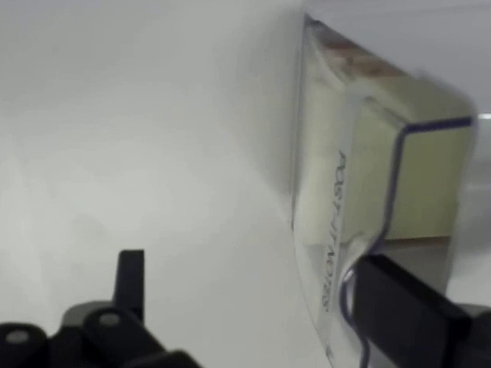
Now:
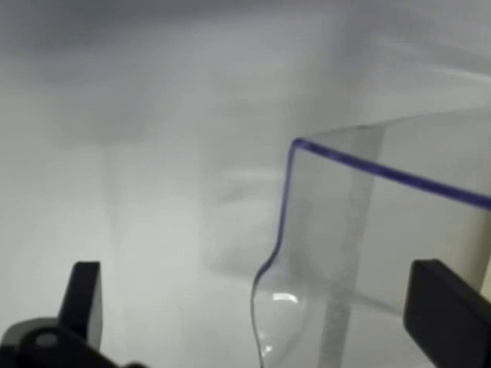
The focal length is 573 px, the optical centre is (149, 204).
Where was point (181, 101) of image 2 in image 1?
[40, 32]
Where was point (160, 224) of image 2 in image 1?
[38, 134]
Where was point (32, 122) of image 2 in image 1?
out of view
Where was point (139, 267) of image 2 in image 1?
[26, 171]
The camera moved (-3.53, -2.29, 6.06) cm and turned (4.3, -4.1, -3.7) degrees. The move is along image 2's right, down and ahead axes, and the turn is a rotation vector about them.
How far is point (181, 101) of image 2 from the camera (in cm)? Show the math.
Same point in image 1: (40, 32)
Lens distortion: small
Corrected for the turn = (40, 32) rotated by (-4.3, 4.1, 3.7) degrees = (93, 74)
Shift in x = 93 - 181 = -88 px
Pixels from centre = 93 - 149 = -56 px
Depth = (focal length · move right - pixels from centre · move ahead) / shift = (573 · (-3.53) - (-56) · 6.06) / (-88) = (-2022.69 - (-339.36)) / (-88) = -1683.33 / (-88) = 19.1 cm
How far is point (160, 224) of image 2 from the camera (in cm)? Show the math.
Same point in image 1: (38, 134)
Lens distortion: small
Corrected for the turn = (38, 134) rotated by (-4.3, 4.1, 3.7) degrees = (84, 172)
Shift in x = 84 - 160 = -76 px
Pixels from centre = 84 - 149 = -65 px
Depth = (focal length · move right - pixels from centre · move ahead) / shift = (573 · (-3.53) - (-65) · 6.06) / (-76) = (-2022.69 - (-393.9)) / (-76) = -1628.79 / (-76) = 21.4 cm
